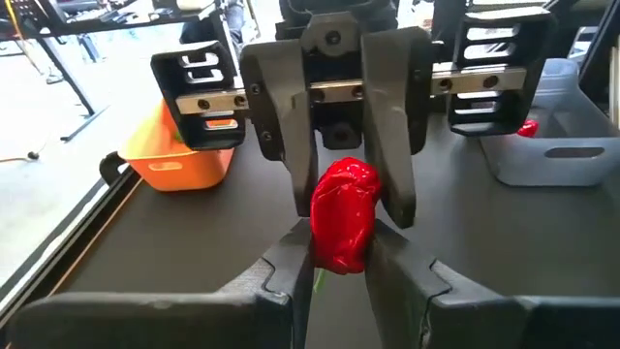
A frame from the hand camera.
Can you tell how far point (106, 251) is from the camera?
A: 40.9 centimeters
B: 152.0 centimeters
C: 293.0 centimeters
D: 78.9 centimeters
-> A
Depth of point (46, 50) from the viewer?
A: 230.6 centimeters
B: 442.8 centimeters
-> A
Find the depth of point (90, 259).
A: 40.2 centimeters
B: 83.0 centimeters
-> A
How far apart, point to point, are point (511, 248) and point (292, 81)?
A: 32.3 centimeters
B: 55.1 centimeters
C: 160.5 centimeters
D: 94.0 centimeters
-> A
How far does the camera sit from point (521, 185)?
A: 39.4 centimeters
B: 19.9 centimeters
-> A
